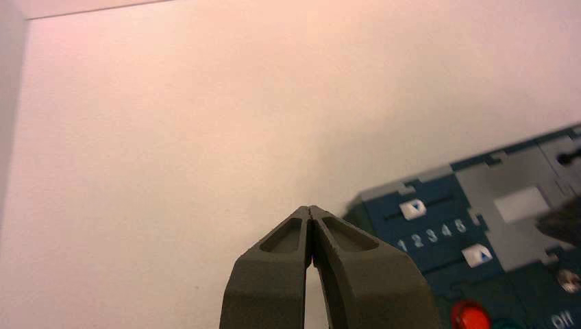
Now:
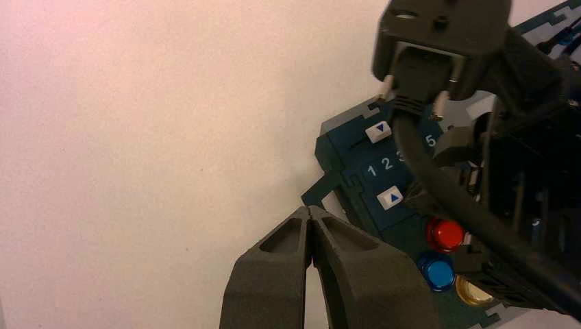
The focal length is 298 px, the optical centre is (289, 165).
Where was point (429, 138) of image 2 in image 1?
[458, 223]
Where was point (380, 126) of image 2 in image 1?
[415, 204]
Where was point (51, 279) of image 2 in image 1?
[51, 295]
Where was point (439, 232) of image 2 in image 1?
[464, 320]
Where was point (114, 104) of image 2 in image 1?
[158, 134]
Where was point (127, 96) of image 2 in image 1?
[173, 130]
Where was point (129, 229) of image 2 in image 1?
[144, 257]
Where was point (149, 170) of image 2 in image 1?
[178, 202]
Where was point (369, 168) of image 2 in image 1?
[400, 242]
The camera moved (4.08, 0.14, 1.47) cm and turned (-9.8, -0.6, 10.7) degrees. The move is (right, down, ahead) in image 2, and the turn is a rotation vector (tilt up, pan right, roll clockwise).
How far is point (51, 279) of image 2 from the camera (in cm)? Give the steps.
Match in image 1: (51, 295)
Lens distortion: small
Without the rotation = (51, 295) rotated by (9.8, 0.6, -10.7) degrees = (93, 275)
Parallax in x = 93 - 51 = 42 px
Pixels from centre = 93 - 289 = -196 px
Depth = (focal length * move right - pixels from centre * move ahead) / parallax = (298 * 4.08 - (-196) * 1.47) / 42 = (1215.84 - (-288.12)) / 42 = 1503.96 / 42 = 35.8 cm
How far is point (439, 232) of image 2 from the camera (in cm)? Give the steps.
Match in image 1: (464, 320)
Lens distortion: small
Without the rotation = (464, 320) rotated by (9.8, 0.6, -10.7) degrees = (477, 229)
Parallax in x = 477 - 439 = 38 px
Pixels from centre = 477 - 289 = 188 px
Depth = (focal length * move right - pixels from centre * move ahead) / parallax = (298 * 4.08 - 188 * 1.47) / 38 = (1215.84 - 276.36) / 38 = 939.48 / 38 = 24.7 cm
